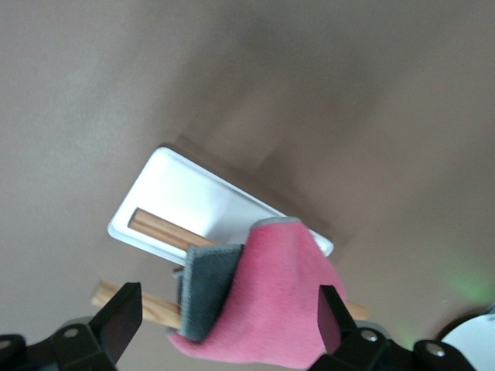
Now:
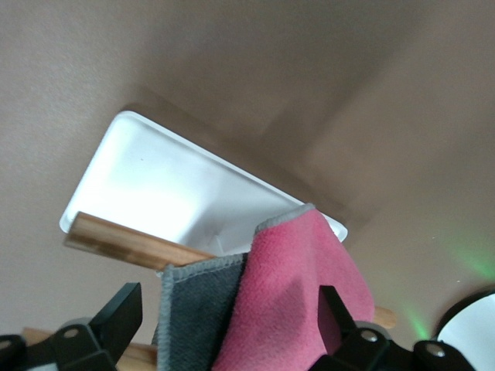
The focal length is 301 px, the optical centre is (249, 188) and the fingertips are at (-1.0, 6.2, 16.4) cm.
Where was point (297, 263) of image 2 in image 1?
[279, 252]
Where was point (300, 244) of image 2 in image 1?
[282, 240]
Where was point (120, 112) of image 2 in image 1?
[157, 148]
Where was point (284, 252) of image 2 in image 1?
[269, 243]
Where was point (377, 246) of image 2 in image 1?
[363, 261]
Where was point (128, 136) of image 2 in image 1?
[162, 165]
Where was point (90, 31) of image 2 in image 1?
[142, 95]
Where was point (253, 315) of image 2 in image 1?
[247, 284]
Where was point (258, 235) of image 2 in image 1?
[252, 231]
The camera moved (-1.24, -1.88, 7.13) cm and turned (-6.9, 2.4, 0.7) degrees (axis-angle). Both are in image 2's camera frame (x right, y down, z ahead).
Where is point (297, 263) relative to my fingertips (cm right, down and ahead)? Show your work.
Same point in image 1: (279, 252)
Lens distortion: small
Without the rotation = (279, 252) rotated by (6.9, -2.4, -0.7) degrees = (266, 214)
Parallax in y = 214 − 263 = -49 px
Pixels from centre = 214 − 188 = 26 px
Depth = (focal length × move down − pixels from centre × move ahead) ÷ parallax = (301 × (-1.88) − 26 × 7.13) ÷ (-49) = (-565.88 − 185.38) ÷ (-49) = -751.26 ÷ (-49) = 15.3 cm
Right of the camera = (x − centre x) × depth ÷ focal length = (297 − 249) × 15.3 ÷ 301 = 2.4 cm
Down from the camera = (y − centre y) × depth ÷ focal length = (263 − 188) × 15.3 ÷ 301 = 3.8 cm
From the fingertips = (right, down, depth) − fingertips = (2.4, 3.8, 15.3) − (-1.0, 6.2, 16.4) = (3.4, -2.4, -1.1) cm
Between the fingers? no
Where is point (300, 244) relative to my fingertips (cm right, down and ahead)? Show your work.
Same point in image 1: (282, 240)
Lens distortion: small
Without the rotation = (282, 240) rotated by (6.9, -2.4, -0.7) degrees = (269, 203)
Parallax in y = 203 − 244 = -41 px
Pixels from centre = 203 − 188 = 15 px
Depth = (focal length × move down − pixels from centre × move ahead) ÷ parallax = (301 × (-1.88) − 15 × 7.13) ÷ (-41) = (-565.88 − 106.95) ÷ (-41) = -672.83 ÷ (-41) = 16.4 cm
Right of the camera = (x − centre x) × depth ÷ focal length = (300 − 249) × 16.4 ÷ 301 = 2.8 cm
Down from the camera = (y − centre y) × depth ÷ focal length = (244 − 188) × 16.4 ÷ 301 = 3.1 cm
From the fingertips = (right, down, depth) − fingertips = (2.8, 3.1, 16.4) − (-1.0, 6.2, 16.4) = (3.8, -3.1, 0.0) cm
Between the fingers? no
